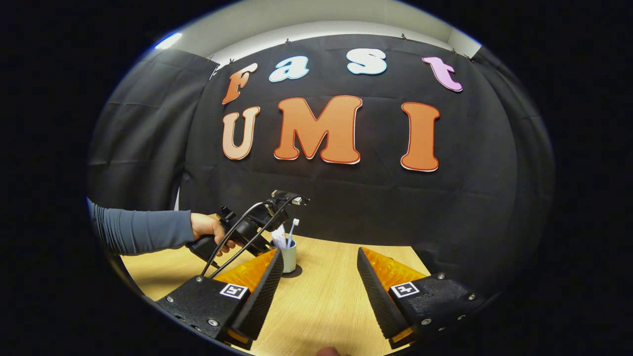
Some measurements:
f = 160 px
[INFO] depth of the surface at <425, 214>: 50.0 cm.
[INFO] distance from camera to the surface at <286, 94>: 60.7 cm.
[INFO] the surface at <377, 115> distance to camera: 49.7 cm.
